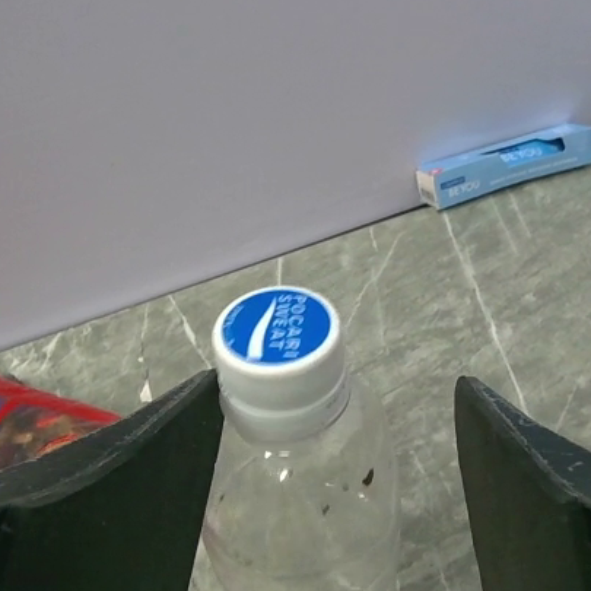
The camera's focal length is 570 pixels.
The red snack packet, the blue-and-white cap: which is nearer to the fingertips?
Answer: blue-and-white cap
How much distance separates the camera from the bottle? Report lengths in centimeters. Number only.
Answer: 15.1
